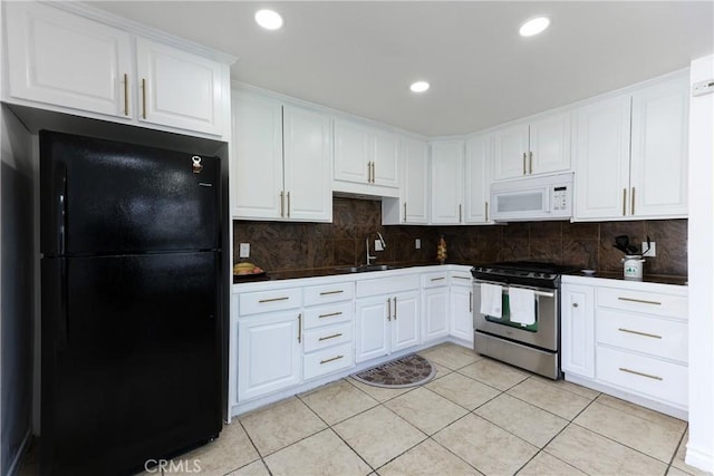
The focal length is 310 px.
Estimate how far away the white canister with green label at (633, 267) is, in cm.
242.8
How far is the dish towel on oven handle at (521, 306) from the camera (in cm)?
274.4
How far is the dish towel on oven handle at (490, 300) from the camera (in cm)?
296.1
